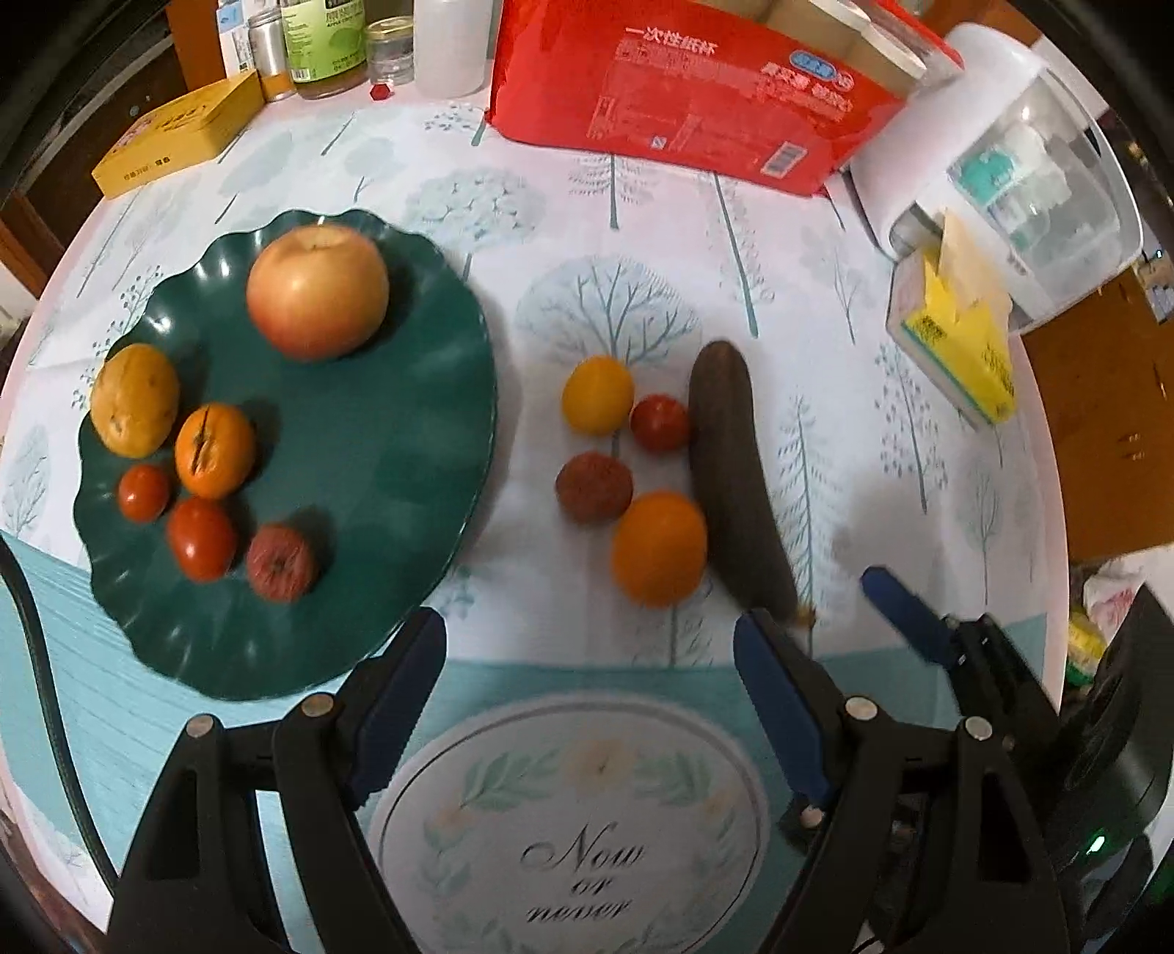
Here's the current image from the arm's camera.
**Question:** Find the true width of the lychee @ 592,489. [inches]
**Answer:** I'd say 1.3 inches.

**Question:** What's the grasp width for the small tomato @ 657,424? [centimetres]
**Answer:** 2.7 centimetres

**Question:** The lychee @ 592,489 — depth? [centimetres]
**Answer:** Roughly 17.8 centimetres from the viewpoint.

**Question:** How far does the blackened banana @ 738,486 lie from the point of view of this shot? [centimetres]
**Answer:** It's roughly 18.6 centimetres from the lens.

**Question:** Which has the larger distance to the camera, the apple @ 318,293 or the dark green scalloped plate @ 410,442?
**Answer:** That would be the dark green scalloped plate.

